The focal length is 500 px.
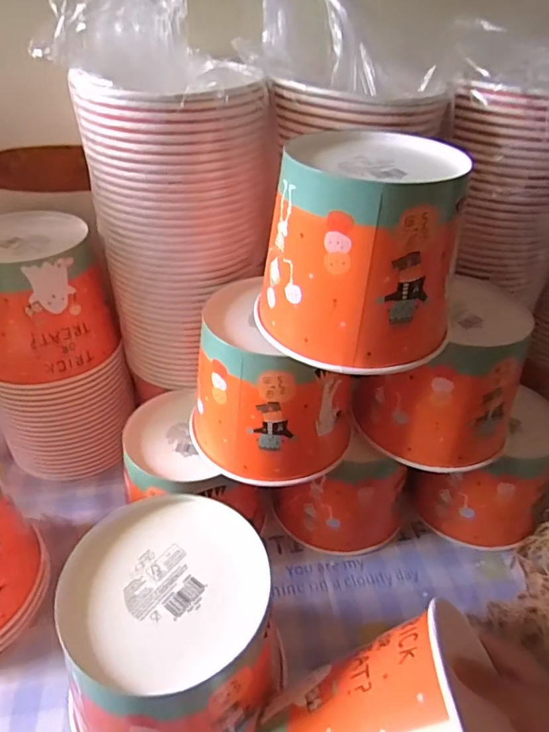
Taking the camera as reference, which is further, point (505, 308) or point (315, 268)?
point (505, 308)

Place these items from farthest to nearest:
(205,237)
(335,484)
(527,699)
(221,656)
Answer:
(335,484), (205,237), (527,699), (221,656)

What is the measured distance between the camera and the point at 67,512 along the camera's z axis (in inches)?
23.03

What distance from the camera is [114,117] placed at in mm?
398

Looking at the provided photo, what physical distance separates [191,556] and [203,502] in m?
0.040

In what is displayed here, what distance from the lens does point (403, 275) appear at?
1.109 feet

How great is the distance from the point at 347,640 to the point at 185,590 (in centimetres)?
25.3

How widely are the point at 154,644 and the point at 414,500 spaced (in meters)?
0.403

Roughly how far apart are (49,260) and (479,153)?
1.355ft

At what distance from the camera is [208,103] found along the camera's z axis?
389 mm

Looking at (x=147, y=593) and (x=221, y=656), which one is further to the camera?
(x=147, y=593)

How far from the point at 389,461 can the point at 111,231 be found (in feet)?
1.133

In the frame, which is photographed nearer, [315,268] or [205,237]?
[315,268]

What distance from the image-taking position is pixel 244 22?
1.781 feet

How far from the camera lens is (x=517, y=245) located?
1.631 ft

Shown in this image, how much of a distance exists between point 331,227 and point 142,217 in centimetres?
19.5

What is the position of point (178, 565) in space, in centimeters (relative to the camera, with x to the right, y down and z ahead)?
(-6.4, 13.3, 33.7)

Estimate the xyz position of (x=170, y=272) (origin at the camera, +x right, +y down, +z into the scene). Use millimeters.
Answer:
(-99, -89, 477)

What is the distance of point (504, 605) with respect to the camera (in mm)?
509

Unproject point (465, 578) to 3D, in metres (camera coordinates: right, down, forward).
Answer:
(0.208, 0.231, 0.549)

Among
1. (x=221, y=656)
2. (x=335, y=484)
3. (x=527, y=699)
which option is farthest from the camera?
(x=335, y=484)

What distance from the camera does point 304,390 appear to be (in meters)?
0.414

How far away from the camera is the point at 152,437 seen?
517 millimetres
